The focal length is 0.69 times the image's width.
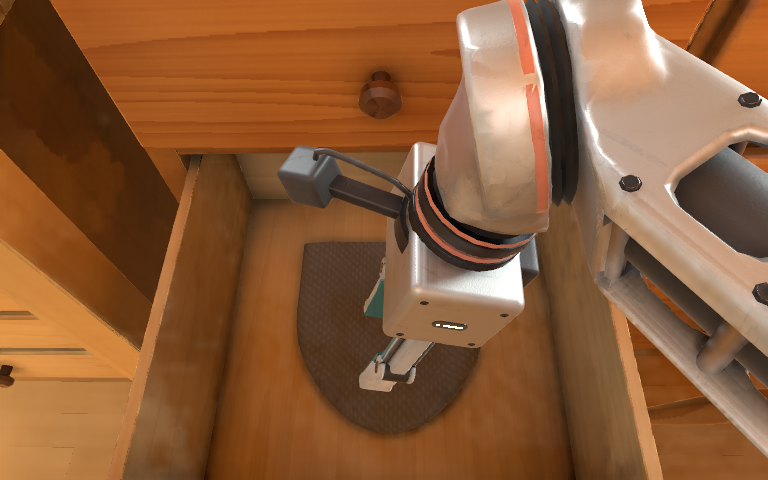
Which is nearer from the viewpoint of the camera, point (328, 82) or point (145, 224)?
point (328, 82)

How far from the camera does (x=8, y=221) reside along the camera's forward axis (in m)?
0.402

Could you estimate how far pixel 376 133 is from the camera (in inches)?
17.90

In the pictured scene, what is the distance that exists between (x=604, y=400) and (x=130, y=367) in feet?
1.745

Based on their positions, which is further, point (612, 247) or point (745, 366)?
point (612, 247)

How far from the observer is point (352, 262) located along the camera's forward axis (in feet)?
2.115

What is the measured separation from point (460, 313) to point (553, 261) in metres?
0.363

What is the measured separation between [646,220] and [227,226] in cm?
52.2

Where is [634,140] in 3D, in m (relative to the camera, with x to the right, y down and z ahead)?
(0.074, -0.029, 0.158)

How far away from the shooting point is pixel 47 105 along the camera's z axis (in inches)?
24.68

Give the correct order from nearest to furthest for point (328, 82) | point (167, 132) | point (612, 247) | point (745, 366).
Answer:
point (745, 366) < point (612, 247) < point (328, 82) < point (167, 132)

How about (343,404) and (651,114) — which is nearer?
(651,114)

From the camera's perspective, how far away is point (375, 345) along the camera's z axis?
0.591 metres

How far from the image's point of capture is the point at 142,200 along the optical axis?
853mm

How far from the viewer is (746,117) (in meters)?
0.152

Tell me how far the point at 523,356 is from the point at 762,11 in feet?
1.236

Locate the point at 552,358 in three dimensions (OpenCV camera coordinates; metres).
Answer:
(0.184, 0.129, 0.585)

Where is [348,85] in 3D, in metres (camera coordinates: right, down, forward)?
(-0.027, -0.118, 0.409)

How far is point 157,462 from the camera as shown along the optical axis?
0.433 metres

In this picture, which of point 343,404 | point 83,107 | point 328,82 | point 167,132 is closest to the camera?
point 328,82

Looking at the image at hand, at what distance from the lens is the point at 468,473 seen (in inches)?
20.77

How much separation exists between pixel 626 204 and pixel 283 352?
0.501 meters

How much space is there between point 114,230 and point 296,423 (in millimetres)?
418
